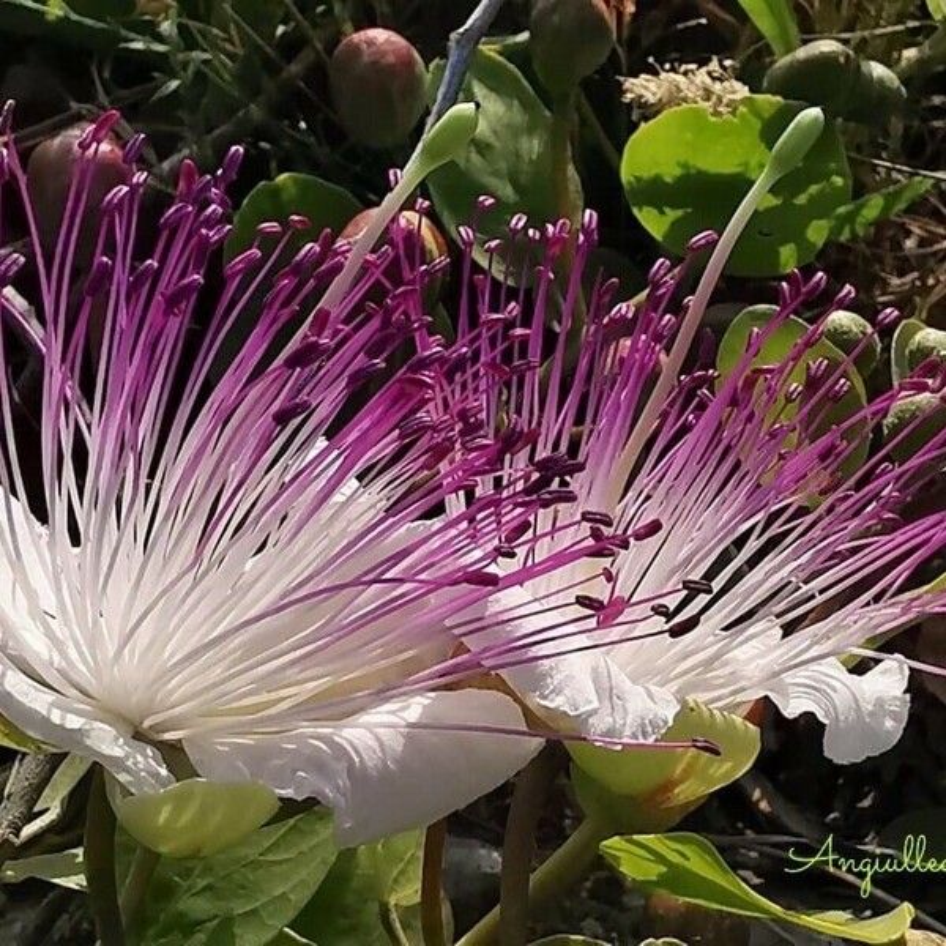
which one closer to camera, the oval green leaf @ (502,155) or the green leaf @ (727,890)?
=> Between the oval green leaf @ (502,155) and the green leaf @ (727,890), the one closer to the camera is the green leaf.
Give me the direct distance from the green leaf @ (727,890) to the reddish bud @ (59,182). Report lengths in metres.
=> In the real scene, the green leaf @ (727,890) and the reddish bud @ (59,182) are separated by 0.098 metres, point to point.
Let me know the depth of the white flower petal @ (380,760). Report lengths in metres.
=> The depth at the white flower petal @ (380,760) is 0.196 metres.
